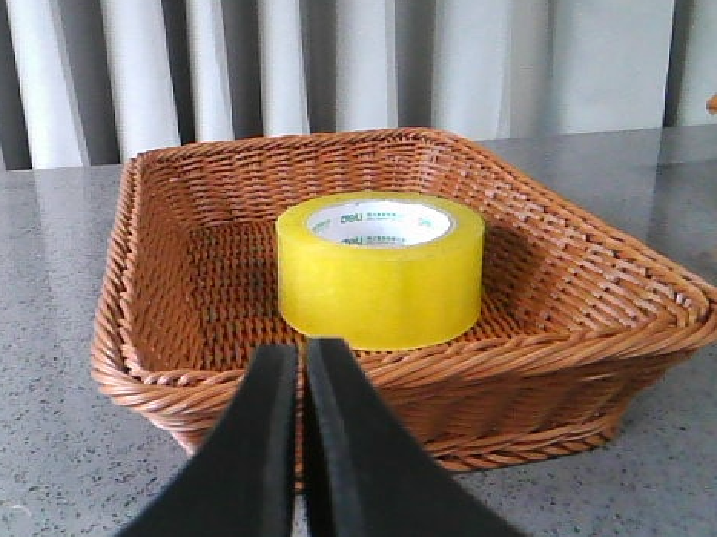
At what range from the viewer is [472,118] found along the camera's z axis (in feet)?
2.526

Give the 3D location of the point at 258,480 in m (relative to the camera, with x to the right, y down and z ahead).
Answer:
(-0.010, 0.021, 0.077)

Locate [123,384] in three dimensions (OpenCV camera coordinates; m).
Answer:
(-0.074, 0.037, 0.240)

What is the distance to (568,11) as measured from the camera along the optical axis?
74.3 cm

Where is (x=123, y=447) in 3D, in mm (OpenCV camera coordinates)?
(-98, 74, 320)

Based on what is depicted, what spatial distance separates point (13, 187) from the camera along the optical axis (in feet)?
2.145

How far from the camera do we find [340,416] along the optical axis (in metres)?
0.090

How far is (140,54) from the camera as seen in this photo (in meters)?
0.698

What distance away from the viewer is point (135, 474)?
304 mm

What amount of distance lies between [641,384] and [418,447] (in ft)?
0.774

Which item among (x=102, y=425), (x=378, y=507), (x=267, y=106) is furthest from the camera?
(x=267, y=106)

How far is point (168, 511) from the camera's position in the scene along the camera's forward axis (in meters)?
0.072

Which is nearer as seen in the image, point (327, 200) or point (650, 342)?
point (650, 342)

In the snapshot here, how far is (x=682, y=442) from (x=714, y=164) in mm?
438

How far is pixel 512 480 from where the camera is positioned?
30.4 centimetres

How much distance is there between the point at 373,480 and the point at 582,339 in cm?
20.4

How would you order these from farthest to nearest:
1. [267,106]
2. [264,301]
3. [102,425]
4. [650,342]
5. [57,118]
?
[267,106] > [57,118] > [264,301] > [102,425] > [650,342]

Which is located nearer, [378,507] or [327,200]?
[378,507]

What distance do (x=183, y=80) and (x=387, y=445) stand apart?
0.707m

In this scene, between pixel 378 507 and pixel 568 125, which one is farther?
pixel 568 125

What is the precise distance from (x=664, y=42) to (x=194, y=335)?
59.8 cm

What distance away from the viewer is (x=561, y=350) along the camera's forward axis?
10.27 inches
